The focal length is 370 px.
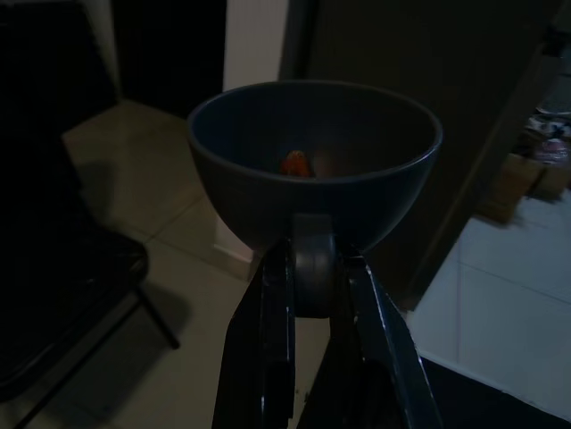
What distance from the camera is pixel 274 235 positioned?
0.12 meters

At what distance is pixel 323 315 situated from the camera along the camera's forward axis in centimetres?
9.5

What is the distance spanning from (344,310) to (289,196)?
1.45 inches

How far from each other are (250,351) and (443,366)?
1264mm

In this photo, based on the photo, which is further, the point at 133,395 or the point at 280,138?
the point at 133,395

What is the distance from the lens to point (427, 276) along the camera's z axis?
3.859ft

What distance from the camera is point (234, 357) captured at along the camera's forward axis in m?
0.07

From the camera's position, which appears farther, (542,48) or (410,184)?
(542,48)

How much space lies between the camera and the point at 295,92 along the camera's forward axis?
0.583ft

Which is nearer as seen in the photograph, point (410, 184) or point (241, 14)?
point (410, 184)

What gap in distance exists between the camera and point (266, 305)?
76mm

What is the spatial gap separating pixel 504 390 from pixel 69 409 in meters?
1.20

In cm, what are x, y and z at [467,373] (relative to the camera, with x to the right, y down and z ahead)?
(55.5, 50.2, 113.3)

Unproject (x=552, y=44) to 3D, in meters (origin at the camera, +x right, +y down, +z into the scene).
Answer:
(0.577, -0.363, 0.804)

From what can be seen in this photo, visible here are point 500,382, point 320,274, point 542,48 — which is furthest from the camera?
point 500,382

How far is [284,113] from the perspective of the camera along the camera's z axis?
182 millimetres

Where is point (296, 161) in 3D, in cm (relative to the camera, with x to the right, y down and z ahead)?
(0.4, -2.4, 18.0)

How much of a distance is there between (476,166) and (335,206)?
0.97 m

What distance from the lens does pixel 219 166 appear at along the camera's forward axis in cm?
10.8

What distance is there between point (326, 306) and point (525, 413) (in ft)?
4.22

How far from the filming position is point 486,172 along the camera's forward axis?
947 mm

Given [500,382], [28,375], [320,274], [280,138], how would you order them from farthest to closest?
[500,382] → [28,375] → [280,138] → [320,274]

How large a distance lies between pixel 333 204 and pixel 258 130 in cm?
8.9
